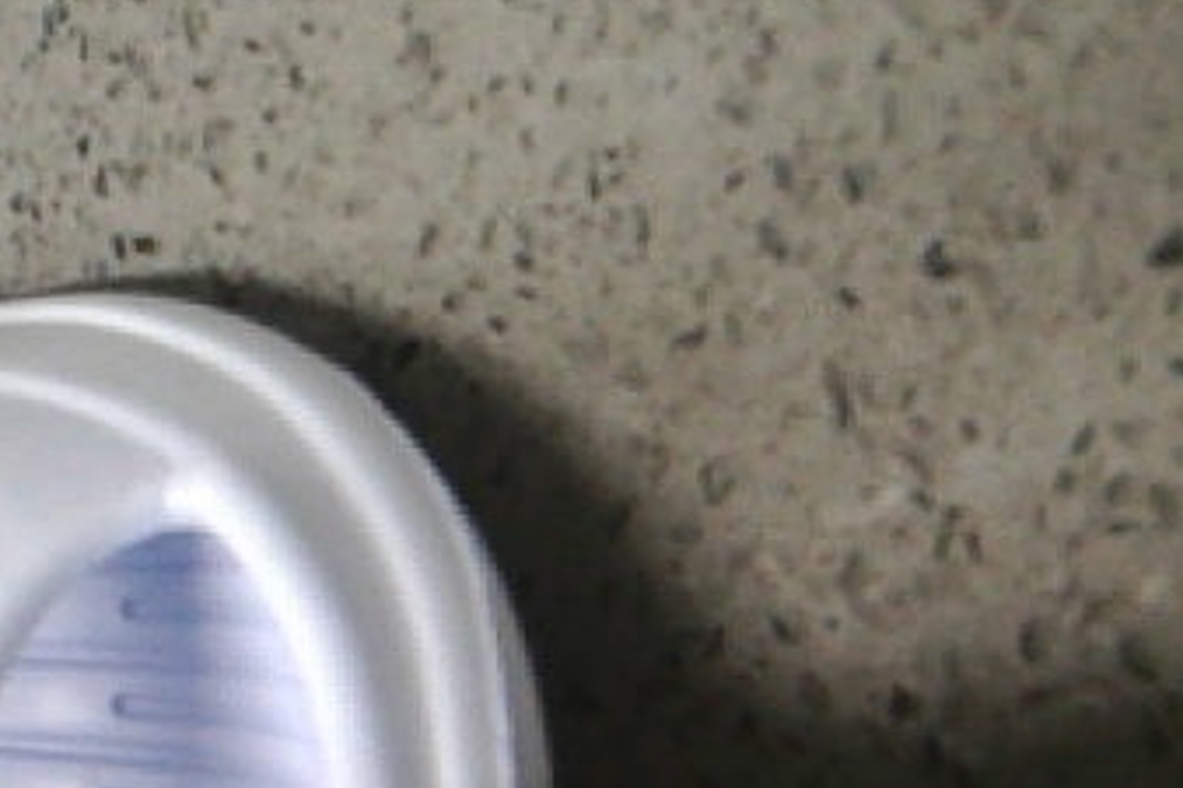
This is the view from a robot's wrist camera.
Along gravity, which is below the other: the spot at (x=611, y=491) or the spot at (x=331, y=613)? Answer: The spot at (x=611, y=491) is lower.
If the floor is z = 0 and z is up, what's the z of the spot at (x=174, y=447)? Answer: It's 2.2 cm up.
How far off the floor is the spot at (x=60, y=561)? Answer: It's 2.6 cm up.
